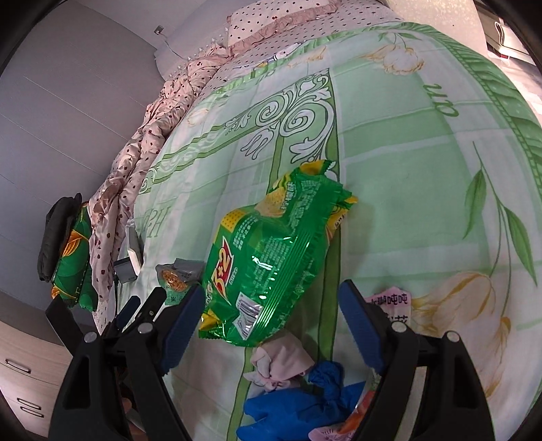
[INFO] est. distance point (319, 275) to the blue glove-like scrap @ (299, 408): 11.9cm
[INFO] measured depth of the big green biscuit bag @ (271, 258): 13.4cm
